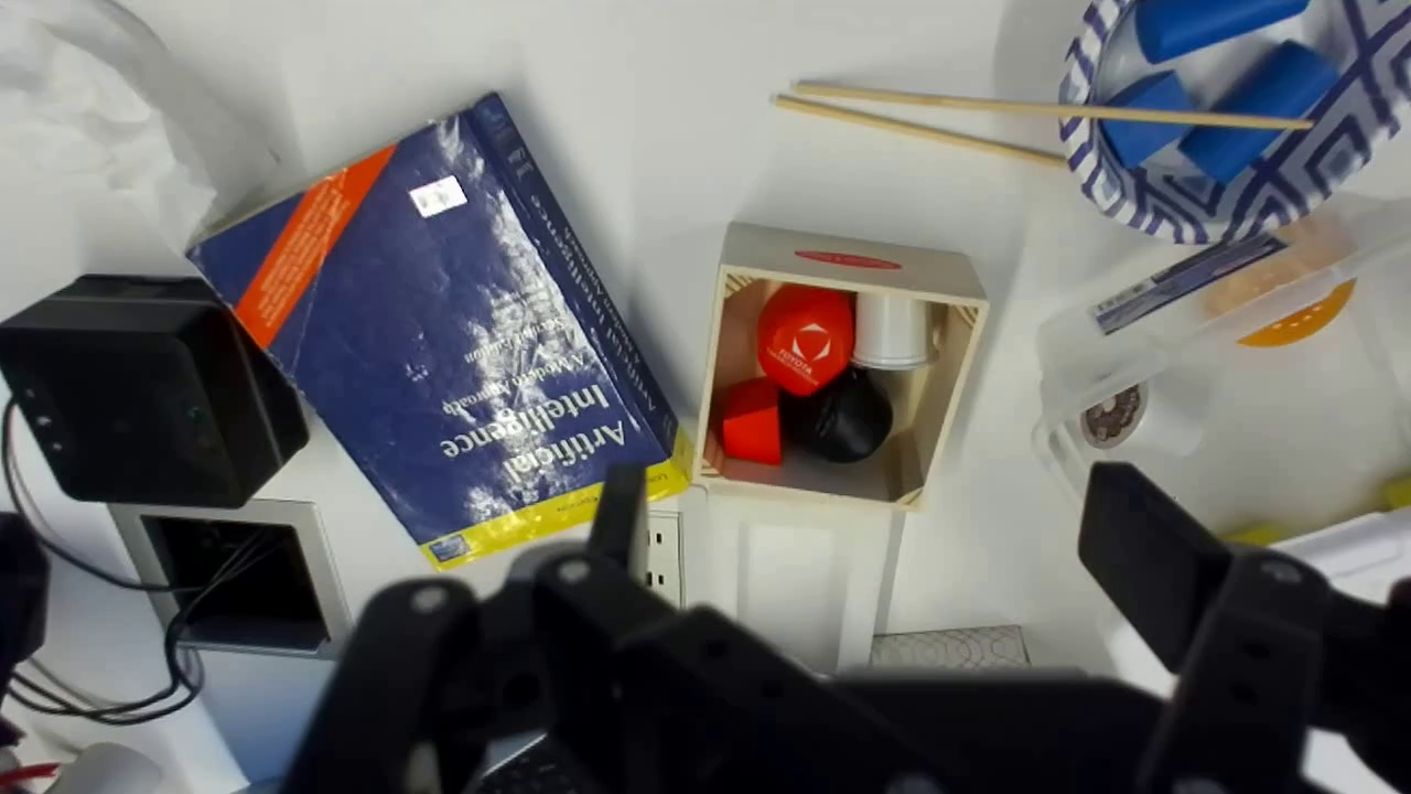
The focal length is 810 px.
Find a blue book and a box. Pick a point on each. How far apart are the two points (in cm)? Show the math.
Blue book: at (430, 341), depth ~ 43.6 cm
Box: at (760, 245), depth ~ 41.1 cm
Offset across the image ~ 18.2 cm
Depth offset = 43.6 - 41.1 = 2.5 cm
Total distance = sqrt(offset across the image**2 + depth offset**2) = sqrt(18.2**2 + 2.5**2) = 18.4 cm
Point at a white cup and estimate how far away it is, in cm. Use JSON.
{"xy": [894, 328], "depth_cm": 42.0}
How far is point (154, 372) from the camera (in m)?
0.42
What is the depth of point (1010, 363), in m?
0.47
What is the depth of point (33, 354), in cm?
41.9
